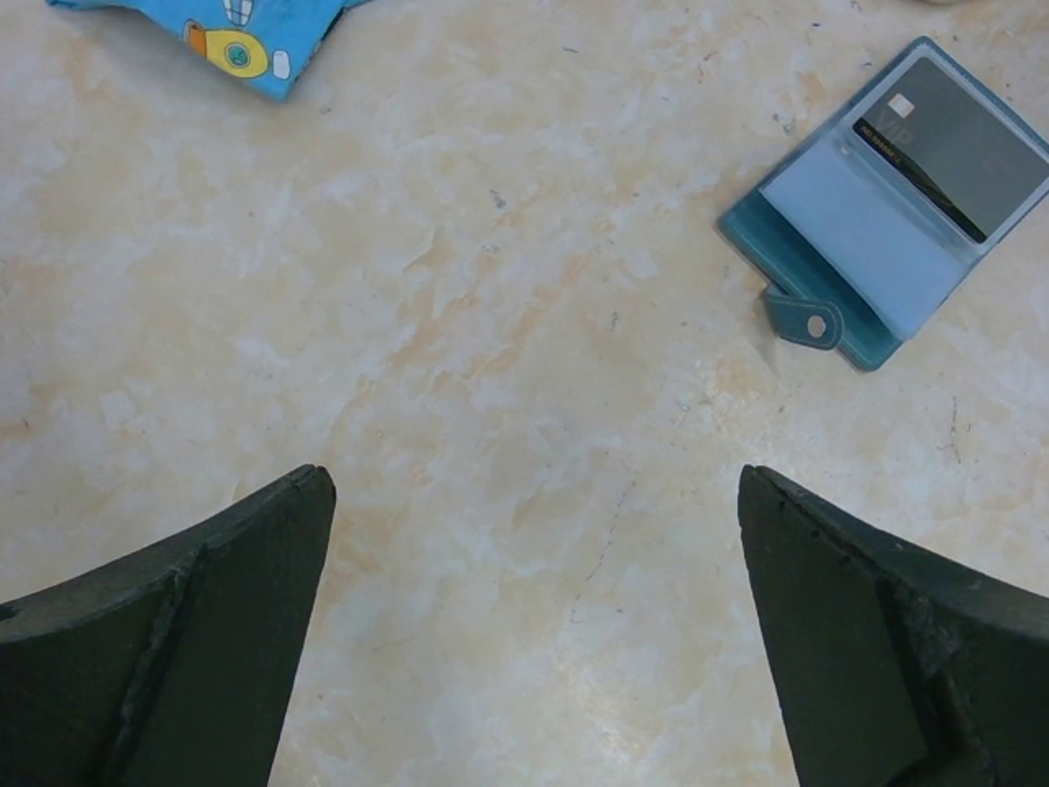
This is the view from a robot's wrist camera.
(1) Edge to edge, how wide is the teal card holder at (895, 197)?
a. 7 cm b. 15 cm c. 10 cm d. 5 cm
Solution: c
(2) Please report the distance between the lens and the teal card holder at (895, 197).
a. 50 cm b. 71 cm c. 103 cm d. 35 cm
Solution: d
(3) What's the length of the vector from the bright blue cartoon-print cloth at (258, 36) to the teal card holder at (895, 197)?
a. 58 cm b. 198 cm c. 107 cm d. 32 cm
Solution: d
